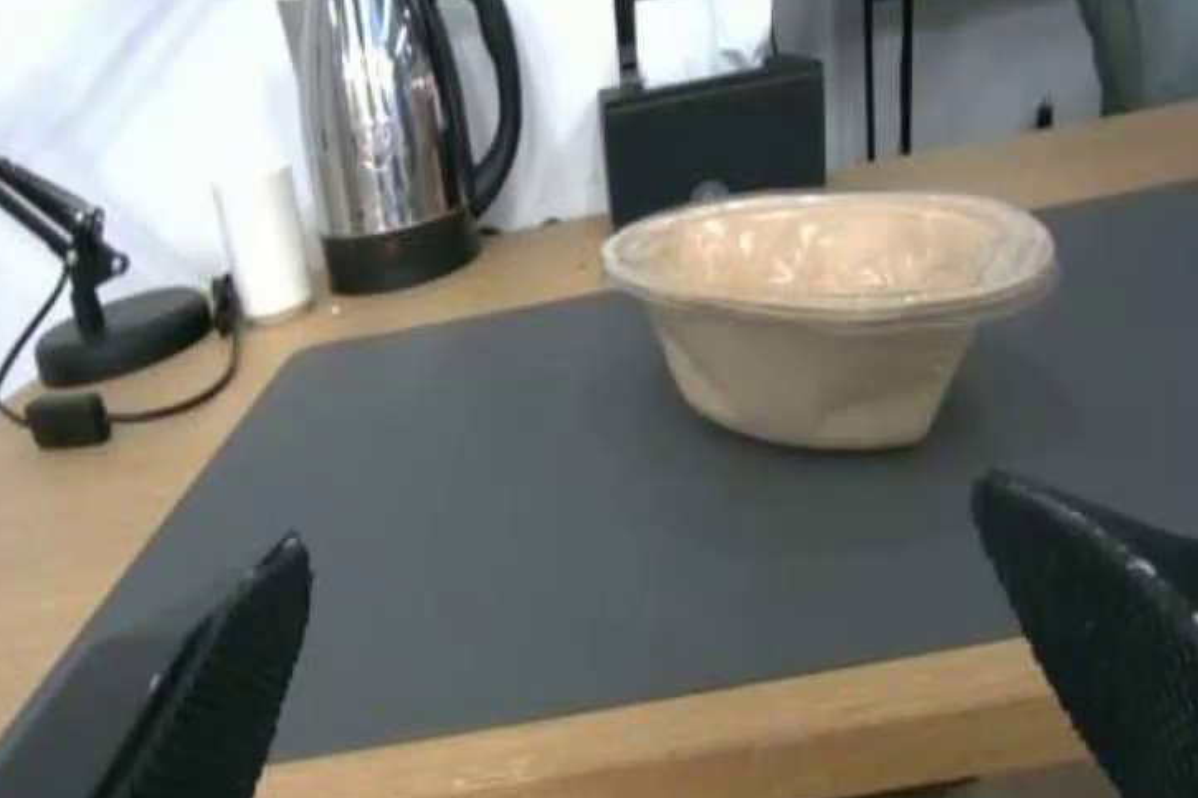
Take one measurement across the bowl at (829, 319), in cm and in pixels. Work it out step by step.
Real size ≈ 11.8 cm
Opposite edges: (829, 194), (829, 450)
Size in the image = 450 − 194 = 256 px
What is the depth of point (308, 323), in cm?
64.8
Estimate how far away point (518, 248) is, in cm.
73.5
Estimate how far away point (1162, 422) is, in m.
0.31
